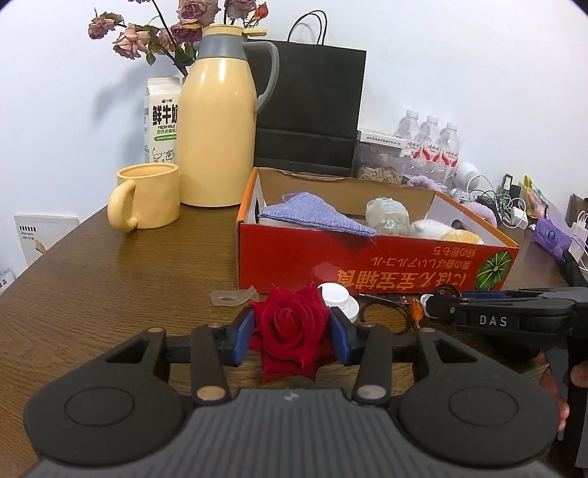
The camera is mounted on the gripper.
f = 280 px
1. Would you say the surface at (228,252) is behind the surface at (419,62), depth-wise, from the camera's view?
No
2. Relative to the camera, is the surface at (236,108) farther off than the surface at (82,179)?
No
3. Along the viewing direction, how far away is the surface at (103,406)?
~4.5 cm
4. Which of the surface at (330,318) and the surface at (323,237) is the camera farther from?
The surface at (323,237)
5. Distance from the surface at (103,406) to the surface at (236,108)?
~42.7 cm
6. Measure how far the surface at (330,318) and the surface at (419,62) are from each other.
~73.5 cm
